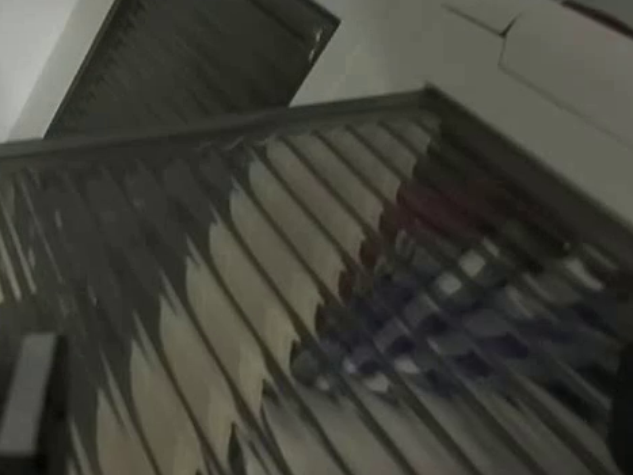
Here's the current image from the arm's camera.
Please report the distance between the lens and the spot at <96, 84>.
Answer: 55.0 centimeters.
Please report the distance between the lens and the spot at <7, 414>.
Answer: 12.5 centimeters.
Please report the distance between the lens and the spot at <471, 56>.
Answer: 32.0 centimeters.
